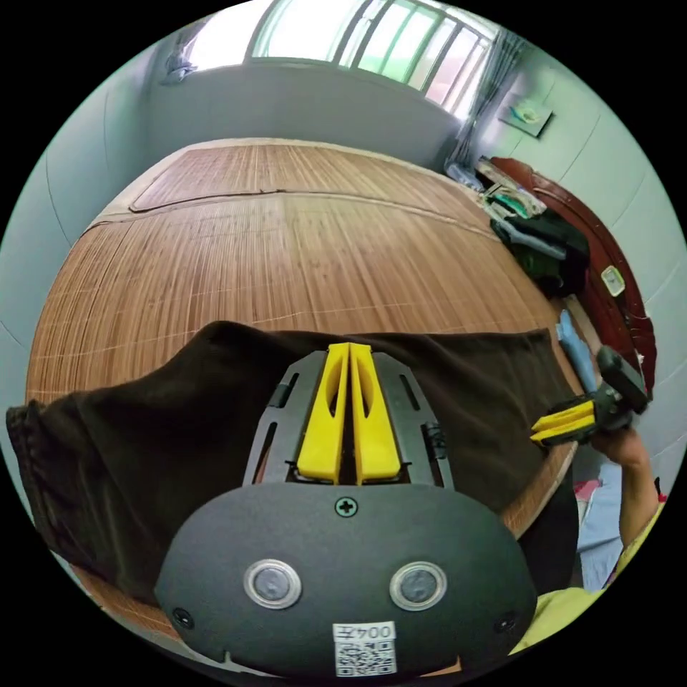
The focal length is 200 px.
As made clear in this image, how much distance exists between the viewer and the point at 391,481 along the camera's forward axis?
0.06m

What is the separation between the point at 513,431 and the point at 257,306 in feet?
1.34

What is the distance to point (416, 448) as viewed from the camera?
67mm

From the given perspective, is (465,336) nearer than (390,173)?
Yes

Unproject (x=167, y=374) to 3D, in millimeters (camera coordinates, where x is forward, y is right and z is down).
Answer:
(148, -169, 23)

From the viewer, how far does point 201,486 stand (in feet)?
0.42

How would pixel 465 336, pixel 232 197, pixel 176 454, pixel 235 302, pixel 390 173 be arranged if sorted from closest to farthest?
pixel 176 454 < pixel 235 302 < pixel 465 336 < pixel 232 197 < pixel 390 173

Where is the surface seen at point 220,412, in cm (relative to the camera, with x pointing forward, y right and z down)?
(15.5, -11.1, 5.5)

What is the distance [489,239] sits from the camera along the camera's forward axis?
649 mm

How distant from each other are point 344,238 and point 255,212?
0.19 m

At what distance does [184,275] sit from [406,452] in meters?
0.34

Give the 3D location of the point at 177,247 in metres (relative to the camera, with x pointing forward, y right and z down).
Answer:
(0.245, -0.286, -0.174)

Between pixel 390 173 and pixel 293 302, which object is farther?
pixel 390 173

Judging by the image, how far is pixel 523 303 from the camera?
0.49m

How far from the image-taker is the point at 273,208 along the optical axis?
0.34m

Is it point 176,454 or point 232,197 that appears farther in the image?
point 232,197

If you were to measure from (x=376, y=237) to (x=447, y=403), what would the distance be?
33.7 cm

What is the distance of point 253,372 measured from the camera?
0.17 meters

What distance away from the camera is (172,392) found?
0.14 m

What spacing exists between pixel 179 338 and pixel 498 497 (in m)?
0.45

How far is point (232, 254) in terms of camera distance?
26.6cm

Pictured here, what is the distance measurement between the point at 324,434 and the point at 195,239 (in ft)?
1.27

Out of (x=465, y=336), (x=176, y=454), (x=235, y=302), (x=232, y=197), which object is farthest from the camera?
(x=232, y=197)
